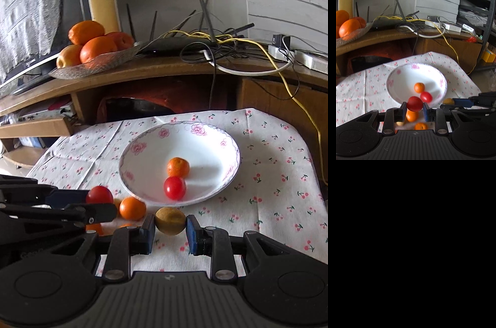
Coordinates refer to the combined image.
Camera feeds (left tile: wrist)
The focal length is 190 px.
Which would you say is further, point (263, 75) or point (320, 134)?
point (320, 134)

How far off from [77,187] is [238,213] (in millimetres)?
257

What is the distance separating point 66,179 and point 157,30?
0.559 metres

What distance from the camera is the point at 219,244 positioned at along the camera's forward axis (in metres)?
0.076

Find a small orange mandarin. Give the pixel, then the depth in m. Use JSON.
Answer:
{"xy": [178, 167], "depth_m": 0.254}

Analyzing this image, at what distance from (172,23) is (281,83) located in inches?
18.27

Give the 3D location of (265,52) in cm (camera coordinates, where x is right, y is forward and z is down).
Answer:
(19.3, 27.7, -21.9)

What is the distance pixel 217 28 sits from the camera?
1.721 feet

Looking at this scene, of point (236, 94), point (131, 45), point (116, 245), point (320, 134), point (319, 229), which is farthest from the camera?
point (236, 94)

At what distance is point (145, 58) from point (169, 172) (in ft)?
0.990

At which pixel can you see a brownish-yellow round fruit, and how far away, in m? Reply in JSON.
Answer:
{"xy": [170, 220], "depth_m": 0.128}

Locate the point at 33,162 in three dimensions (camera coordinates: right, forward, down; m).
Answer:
(-0.534, 0.636, -0.016)

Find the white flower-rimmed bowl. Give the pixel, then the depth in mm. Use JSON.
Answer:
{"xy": [143, 141], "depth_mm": 319}

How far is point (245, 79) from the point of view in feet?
1.023

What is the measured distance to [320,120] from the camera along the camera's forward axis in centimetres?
28.4

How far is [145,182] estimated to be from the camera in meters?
0.272

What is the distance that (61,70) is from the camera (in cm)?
31.6

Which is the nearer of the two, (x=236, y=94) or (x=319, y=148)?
(x=319, y=148)

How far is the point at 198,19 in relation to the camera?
0.494m

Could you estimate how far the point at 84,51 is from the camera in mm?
318
